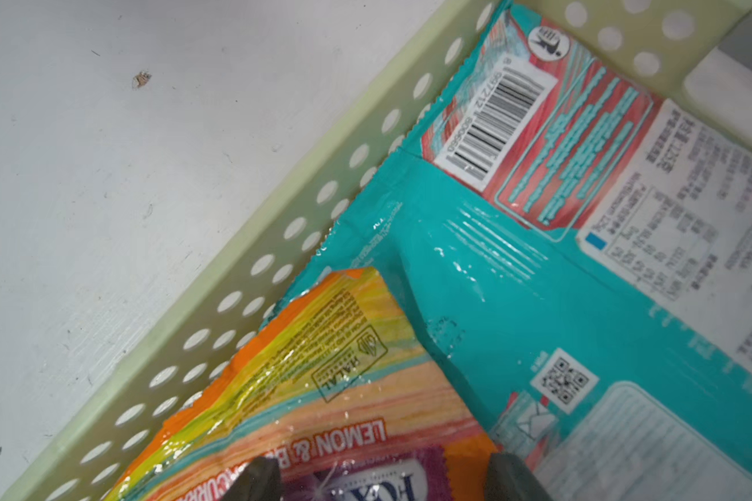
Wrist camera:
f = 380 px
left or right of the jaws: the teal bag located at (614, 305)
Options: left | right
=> right
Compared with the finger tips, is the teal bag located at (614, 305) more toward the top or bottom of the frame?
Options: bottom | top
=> top
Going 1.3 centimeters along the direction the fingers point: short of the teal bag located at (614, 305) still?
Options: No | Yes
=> Yes
